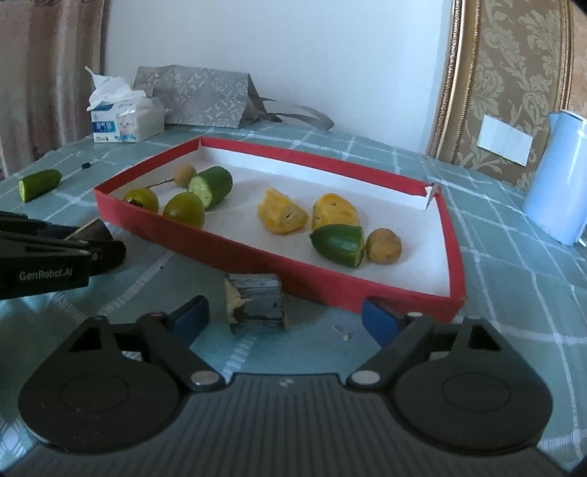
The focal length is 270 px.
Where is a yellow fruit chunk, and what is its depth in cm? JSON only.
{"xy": [282, 216], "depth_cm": 22.4}
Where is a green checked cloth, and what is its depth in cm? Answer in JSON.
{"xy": [502, 290], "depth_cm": 19.7}
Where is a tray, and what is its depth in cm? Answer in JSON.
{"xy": [426, 280], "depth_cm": 19.8}
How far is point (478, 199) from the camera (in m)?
0.38
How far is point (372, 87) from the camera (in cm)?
65.6
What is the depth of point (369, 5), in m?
0.53
